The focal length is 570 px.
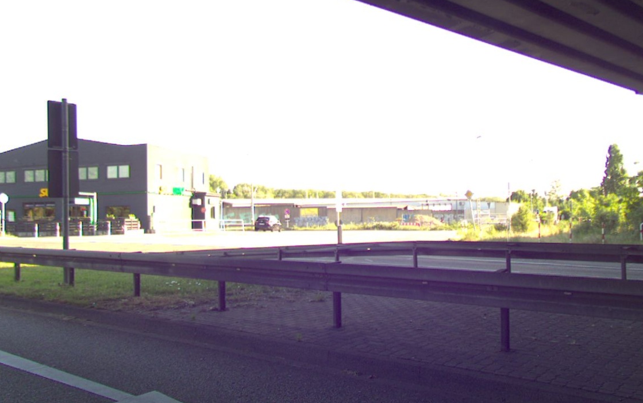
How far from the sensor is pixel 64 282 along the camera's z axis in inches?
432

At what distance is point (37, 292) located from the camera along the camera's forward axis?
996 centimetres

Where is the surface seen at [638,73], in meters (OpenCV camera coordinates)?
(9.16, -3.60, 16.48)

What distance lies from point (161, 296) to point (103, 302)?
1.02m

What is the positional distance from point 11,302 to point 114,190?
136ft

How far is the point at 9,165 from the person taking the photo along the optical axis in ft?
172

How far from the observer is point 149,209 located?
48238mm

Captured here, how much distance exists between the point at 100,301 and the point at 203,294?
156 centimetres

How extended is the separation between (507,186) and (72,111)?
103 ft

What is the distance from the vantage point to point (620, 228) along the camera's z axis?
1112 inches

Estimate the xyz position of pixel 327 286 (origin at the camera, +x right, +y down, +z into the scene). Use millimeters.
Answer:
(61, 879, 6076)

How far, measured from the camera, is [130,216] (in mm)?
45838

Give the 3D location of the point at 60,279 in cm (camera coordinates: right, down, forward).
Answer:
(-566, 164, 1246)

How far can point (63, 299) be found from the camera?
9.13 meters

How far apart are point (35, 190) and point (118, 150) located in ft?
30.7

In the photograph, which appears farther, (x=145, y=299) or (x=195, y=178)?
(x=195, y=178)

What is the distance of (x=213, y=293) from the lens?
9.35 meters

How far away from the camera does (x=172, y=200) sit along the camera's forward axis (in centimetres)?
5178

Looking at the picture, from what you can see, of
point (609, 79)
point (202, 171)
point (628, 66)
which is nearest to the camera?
point (628, 66)

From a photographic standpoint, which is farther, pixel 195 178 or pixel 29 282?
pixel 195 178

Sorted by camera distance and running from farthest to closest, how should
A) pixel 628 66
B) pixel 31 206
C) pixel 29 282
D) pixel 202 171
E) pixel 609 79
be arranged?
pixel 202 171 → pixel 31 206 → pixel 609 79 → pixel 628 66 → pixel 29 282

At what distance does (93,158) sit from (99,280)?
40.9 metres
